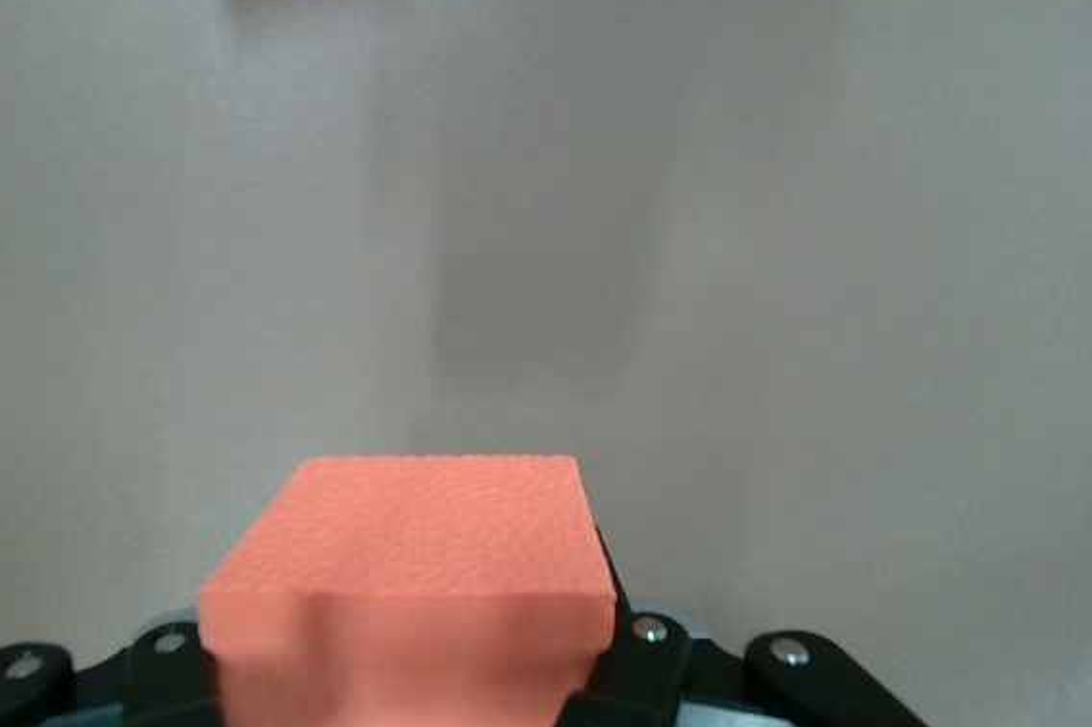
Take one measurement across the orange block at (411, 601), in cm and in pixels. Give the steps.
Physical size ≈ 6.0 cm
Opposite edges: (200, 601), (614, 601)
Size in pixels = 614 - 200 = 414 px
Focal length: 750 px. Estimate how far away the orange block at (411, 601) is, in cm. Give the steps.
Distance from the camera = focal length × physical size / size in pixels = 750 × 6.0 / 414 = 10.9 cm
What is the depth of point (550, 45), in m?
0.24
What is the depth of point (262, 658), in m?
0.11
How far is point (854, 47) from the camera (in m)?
0.25
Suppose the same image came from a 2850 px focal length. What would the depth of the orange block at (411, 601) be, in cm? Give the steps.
Distance from the camera = focal length × physical size / size in pixels = 2850 × 6.0 / 414 = 41.3 cm
